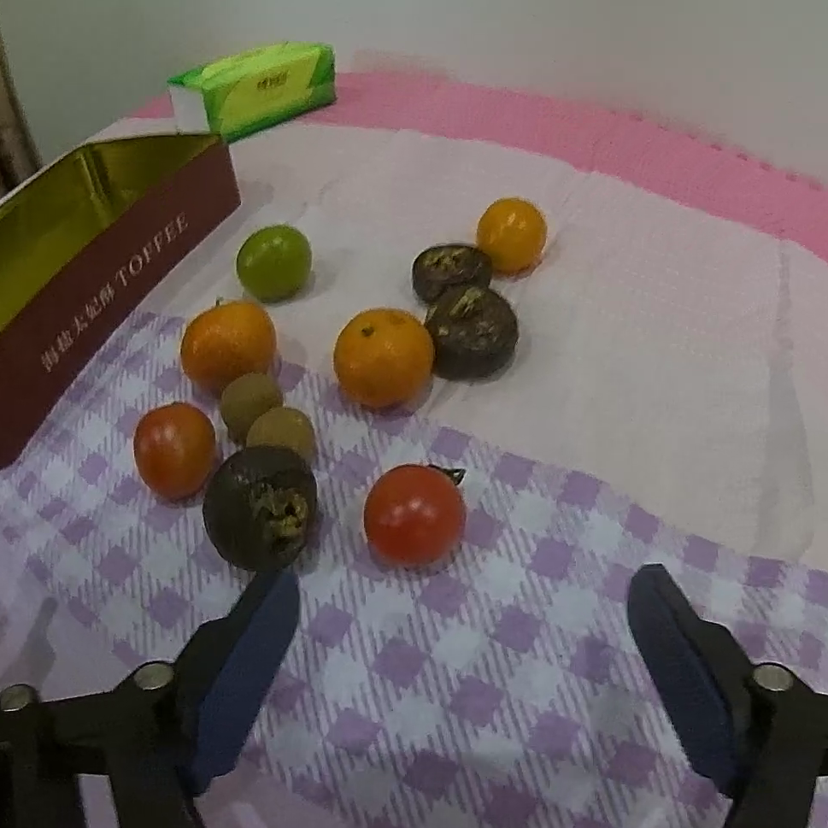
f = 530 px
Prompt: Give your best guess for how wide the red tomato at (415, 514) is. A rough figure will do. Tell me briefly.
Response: About 3 cm, judging by the image.

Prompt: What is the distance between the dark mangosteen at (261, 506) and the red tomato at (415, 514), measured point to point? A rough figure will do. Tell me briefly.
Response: 5 cm or so.

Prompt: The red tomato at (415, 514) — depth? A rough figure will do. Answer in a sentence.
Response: I'd estimate 15 cm.

